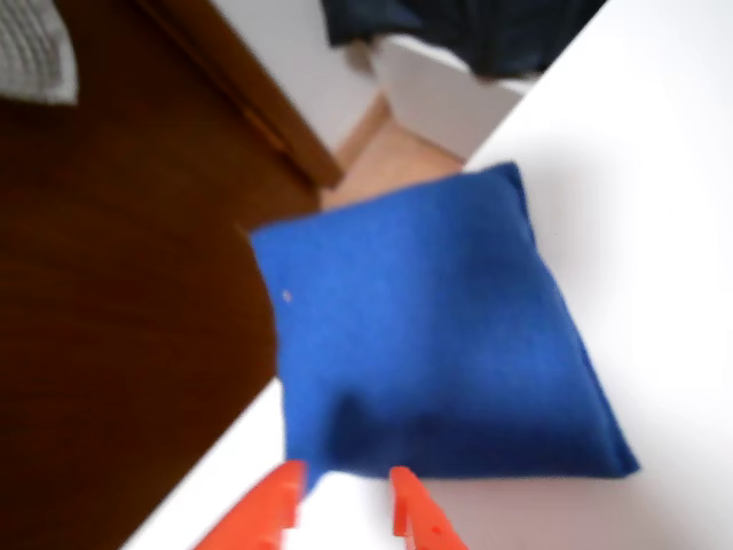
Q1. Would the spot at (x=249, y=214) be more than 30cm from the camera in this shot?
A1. yes

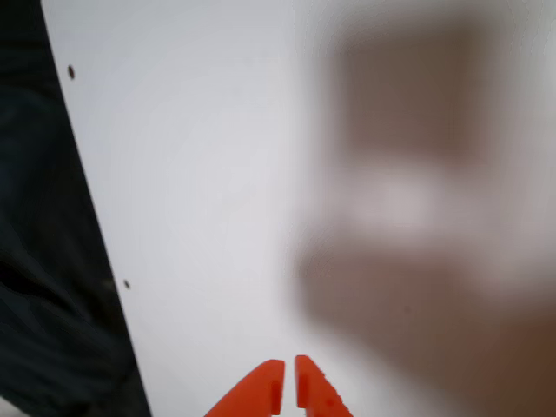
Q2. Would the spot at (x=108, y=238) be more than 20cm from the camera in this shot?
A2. yes

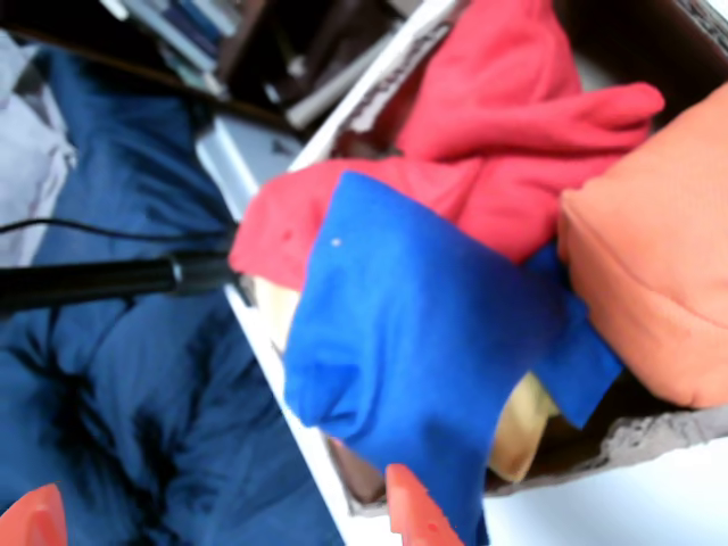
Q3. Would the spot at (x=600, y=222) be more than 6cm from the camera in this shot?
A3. yes

